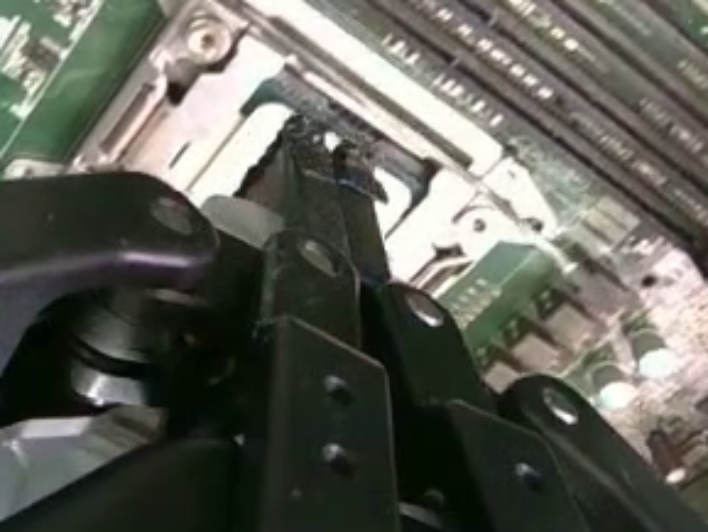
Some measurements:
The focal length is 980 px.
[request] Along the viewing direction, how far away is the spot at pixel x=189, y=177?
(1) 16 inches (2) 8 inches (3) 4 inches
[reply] 2
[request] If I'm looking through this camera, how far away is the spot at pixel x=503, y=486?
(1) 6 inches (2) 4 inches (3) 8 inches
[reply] 2
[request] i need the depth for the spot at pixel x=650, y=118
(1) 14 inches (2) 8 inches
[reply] 2
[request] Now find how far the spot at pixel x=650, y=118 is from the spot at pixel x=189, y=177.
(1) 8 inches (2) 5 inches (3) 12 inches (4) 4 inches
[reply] 4
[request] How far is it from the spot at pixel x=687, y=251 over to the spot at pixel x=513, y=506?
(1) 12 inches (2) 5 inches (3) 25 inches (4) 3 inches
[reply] 2
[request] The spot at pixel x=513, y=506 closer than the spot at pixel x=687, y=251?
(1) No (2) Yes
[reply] 2
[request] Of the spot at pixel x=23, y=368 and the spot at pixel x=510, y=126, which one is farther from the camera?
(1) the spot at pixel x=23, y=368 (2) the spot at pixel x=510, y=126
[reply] 2
